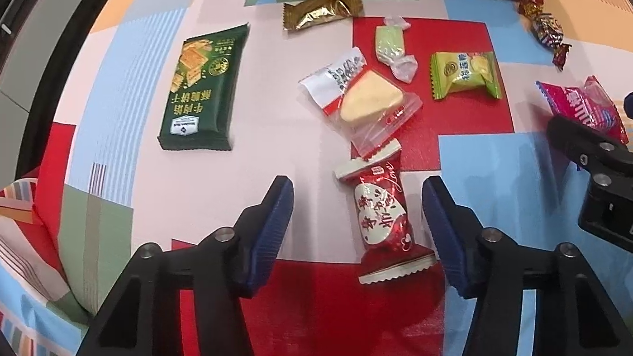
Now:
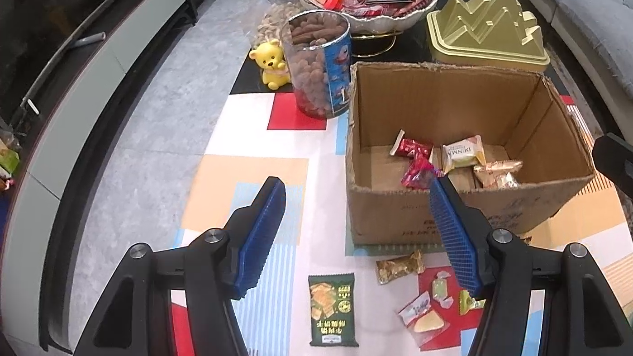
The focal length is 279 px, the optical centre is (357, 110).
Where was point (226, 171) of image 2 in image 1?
out of view
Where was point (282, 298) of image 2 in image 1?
[149, 76]
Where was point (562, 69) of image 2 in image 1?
out of view
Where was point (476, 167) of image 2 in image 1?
out of view
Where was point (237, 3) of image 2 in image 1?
out of view
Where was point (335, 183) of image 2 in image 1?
out of view
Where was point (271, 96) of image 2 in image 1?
out of view
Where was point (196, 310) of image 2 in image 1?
on the gripper
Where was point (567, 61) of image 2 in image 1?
out of view
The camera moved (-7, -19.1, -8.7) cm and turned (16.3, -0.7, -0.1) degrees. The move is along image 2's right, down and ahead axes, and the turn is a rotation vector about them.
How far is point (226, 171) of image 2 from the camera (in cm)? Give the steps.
In image 1: out of view, so can't triangulate
Depth by eye ≈ 36.8 cm
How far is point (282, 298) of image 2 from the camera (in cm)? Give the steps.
In image 1: (149, 76)
Lens distortion: too large to triangulate
Depth by eye ≈ 25.5 cm
